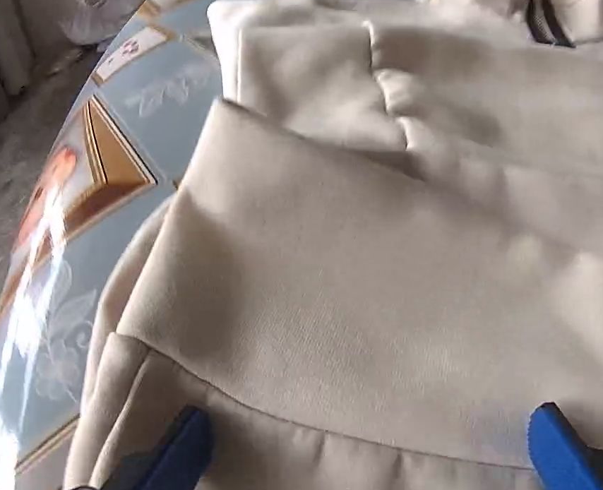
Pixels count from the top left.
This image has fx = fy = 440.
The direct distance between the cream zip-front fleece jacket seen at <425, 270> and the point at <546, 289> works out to 4.3 centimetres.
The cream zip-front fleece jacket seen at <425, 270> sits 13.3 centimetres from the camera.
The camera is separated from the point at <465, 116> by 20.3 centimetres.
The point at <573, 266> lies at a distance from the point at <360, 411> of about 9.2 centimetres.
